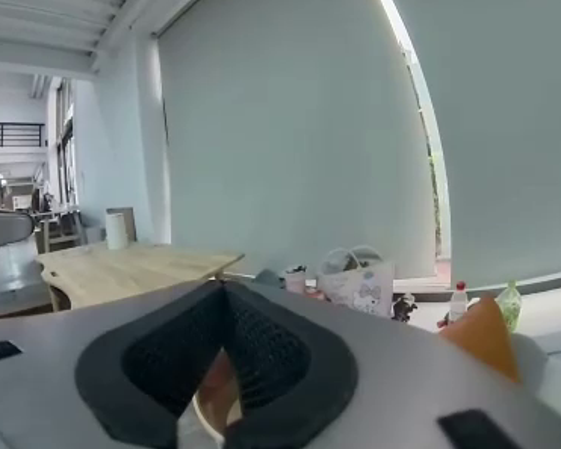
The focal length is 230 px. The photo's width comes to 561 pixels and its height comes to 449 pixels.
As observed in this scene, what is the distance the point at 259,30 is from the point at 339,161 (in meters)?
0.867

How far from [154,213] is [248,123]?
3.260ft

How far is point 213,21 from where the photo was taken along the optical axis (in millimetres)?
1096

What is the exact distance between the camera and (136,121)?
1407 millimetres

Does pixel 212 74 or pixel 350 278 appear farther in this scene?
pixel 212 74

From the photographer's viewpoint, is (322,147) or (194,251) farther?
(194,251)

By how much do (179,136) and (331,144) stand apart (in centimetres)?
112.5

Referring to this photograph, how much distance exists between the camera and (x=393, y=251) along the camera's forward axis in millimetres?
1065

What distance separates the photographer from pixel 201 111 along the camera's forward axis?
4.394 ft

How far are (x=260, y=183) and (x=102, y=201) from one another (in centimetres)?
202.9

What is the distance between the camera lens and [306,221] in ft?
3.970

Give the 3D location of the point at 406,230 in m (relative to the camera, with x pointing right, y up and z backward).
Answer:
(0.555, -0.043, -1.016)

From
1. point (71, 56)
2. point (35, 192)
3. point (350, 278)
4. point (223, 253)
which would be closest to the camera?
point (350, 278)

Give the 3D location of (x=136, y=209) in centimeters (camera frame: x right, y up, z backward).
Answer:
(-115.8, 8.1, -163.9)

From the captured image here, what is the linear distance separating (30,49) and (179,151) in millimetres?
2192

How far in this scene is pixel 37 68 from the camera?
1.150 metres

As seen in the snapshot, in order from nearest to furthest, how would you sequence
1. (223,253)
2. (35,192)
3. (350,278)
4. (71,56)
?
(350,278) → (223,253) → (71,56) → (35,192)

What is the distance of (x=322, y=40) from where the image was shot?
0.896 m

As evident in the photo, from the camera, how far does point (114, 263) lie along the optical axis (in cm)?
101.8

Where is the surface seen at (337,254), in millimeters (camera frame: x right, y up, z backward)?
(283, -151, -1177)

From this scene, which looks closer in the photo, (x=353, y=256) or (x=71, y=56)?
(x=353, y=256)

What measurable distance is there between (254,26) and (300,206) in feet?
3.501

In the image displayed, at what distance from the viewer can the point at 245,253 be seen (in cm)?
145.2
